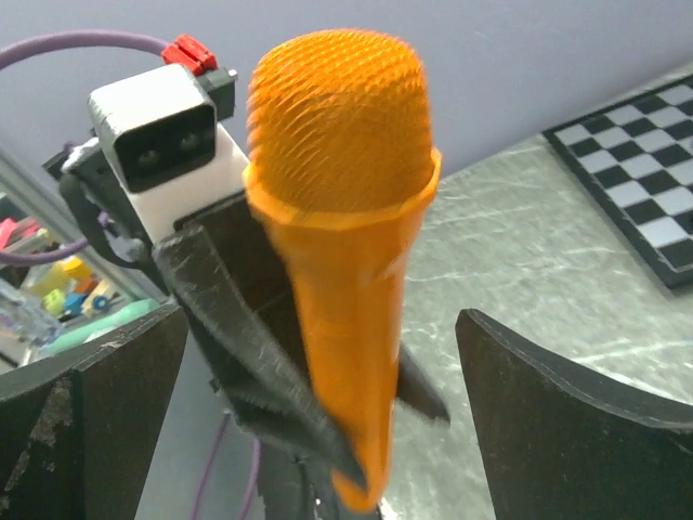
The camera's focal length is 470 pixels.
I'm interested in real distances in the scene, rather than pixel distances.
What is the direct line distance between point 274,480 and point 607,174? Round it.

55cm

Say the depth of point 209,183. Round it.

20cm

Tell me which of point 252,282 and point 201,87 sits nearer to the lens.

Point 201,87

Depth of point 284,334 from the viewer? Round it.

22cm

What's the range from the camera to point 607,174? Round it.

60cm

